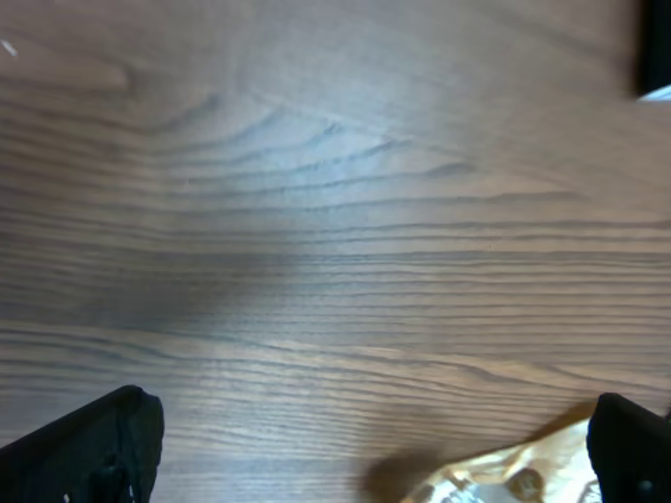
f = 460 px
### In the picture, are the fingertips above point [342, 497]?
yes

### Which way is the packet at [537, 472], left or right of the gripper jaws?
right

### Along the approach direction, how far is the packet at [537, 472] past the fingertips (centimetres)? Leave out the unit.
13.7

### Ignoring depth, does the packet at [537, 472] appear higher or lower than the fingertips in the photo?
lower

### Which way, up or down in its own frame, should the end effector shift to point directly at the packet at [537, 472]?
down

